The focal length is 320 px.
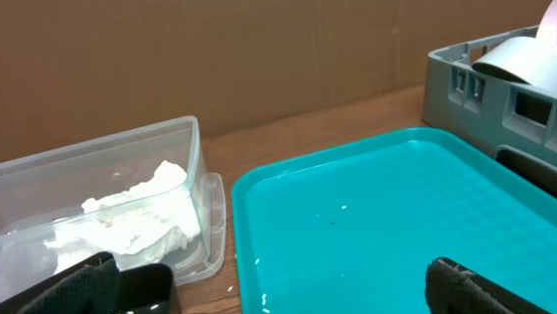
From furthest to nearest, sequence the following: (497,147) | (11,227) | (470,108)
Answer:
(11,227)
(470,108)
(497,147)

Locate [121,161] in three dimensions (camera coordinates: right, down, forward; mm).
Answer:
(-213, 6, 434)

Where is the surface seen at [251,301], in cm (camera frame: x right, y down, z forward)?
(-2.3, 12.4, 27.6)

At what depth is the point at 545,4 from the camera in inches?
23.92

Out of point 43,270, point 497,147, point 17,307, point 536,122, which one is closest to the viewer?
point 17,307

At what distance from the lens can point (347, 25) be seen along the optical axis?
22.30 inches

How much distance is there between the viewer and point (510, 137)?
352 mm

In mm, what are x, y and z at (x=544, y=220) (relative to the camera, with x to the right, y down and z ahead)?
(247, 59, 300)

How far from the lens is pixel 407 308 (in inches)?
9.89

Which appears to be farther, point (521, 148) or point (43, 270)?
point (521, 148)

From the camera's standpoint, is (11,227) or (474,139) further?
(11,227)

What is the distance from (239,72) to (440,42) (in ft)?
1.255

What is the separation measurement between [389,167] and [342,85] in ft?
0.832

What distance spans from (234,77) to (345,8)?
22.5 centimetres

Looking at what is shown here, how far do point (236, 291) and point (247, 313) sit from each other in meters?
0.038

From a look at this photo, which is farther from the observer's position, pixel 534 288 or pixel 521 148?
pixel 521 148

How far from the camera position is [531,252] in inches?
10.74

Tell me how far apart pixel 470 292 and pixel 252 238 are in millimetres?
289

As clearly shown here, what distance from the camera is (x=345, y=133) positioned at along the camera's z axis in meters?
0.526

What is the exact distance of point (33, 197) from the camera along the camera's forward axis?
1.424 feet

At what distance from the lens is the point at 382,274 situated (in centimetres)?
28.1

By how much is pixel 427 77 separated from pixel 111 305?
0.499 metres

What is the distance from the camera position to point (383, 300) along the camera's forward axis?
0.261 m
